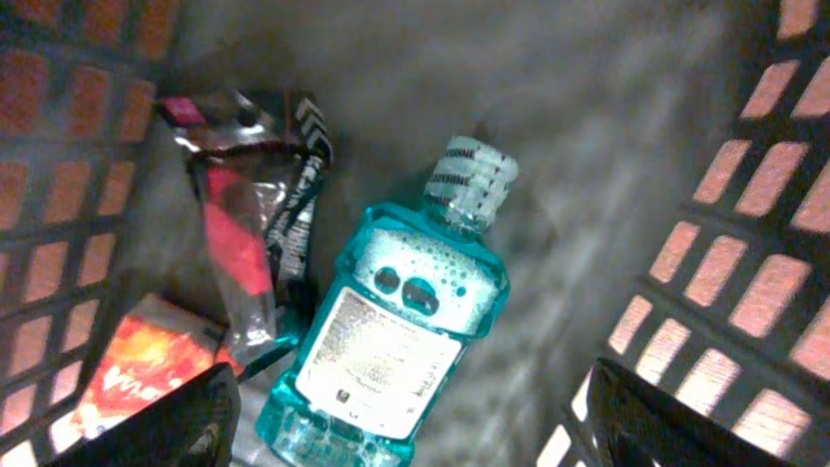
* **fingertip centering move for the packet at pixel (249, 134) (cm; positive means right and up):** (-6.9, +3.2)
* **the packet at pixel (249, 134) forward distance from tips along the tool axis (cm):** 10.7
